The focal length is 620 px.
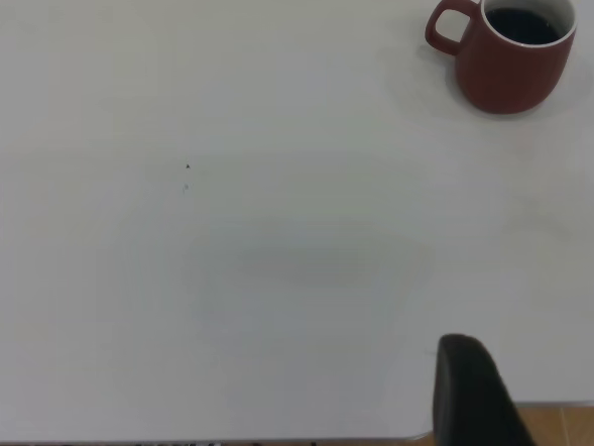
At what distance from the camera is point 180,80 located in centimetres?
60.4

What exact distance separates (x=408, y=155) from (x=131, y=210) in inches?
9.80

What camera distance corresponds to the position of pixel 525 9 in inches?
22.02

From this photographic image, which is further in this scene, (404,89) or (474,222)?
(404,89)

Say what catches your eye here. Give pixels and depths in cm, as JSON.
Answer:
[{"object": "red cup", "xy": [508, 53], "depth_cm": 51.0}]

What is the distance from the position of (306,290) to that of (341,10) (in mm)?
305

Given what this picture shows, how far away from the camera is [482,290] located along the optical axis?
49.3cm

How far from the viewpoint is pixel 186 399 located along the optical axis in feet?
1.530

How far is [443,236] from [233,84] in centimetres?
24.8

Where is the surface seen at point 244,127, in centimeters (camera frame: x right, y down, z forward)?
(-4.8, -8.8, 57.6)

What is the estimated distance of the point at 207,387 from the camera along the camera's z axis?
46.9 cm

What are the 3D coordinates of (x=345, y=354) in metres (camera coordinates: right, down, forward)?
(0.037, 0.102, 0.475)

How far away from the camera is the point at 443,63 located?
0.599 meters

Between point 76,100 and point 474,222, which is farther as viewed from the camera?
point 76,100

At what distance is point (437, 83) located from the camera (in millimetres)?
588

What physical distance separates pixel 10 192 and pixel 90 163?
2.81 inches

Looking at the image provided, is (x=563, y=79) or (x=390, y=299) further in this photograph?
(x=563, y=79)

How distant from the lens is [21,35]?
63.9 centimetres
